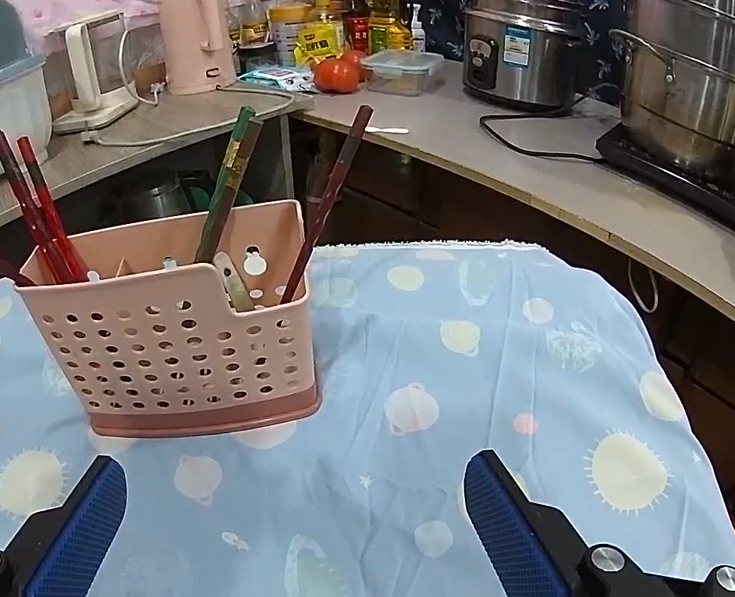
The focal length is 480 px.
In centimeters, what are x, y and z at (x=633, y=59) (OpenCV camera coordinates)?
(41.6, -36.5, 59.3)

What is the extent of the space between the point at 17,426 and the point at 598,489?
18.19 inches

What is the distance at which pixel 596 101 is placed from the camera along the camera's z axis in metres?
1.028

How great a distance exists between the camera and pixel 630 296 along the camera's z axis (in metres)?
0.615

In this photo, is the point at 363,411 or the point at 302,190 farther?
the point at 302,190

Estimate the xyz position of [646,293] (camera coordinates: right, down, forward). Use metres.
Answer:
(0.380, -0.014, 0.578)

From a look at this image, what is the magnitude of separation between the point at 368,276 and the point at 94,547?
1.291ft

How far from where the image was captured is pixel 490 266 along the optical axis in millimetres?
473

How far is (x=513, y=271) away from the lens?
0.461m

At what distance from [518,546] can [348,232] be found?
3.443 ft

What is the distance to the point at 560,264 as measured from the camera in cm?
48.6

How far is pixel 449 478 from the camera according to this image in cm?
30.7

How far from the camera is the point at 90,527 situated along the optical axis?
2.91 inches

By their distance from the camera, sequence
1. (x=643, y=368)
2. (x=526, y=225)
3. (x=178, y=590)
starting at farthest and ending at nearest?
1. (x=526, y=225)
2. (x=643, y=368)
3. (x=178, y=590)

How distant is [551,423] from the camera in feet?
1.114

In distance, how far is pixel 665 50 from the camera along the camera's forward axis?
52.4 centimetres

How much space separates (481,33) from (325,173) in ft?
1.484

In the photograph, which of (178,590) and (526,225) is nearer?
(178,590)

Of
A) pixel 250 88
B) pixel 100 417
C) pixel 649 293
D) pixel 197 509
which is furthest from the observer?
pixel 250 88

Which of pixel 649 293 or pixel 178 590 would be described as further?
pixel 649 293

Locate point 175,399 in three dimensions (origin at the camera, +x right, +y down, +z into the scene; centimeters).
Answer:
(-13.2, 6.9, 31.2)

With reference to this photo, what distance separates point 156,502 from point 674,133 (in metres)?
0.780

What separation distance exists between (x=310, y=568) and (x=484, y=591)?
10.7 centimetres
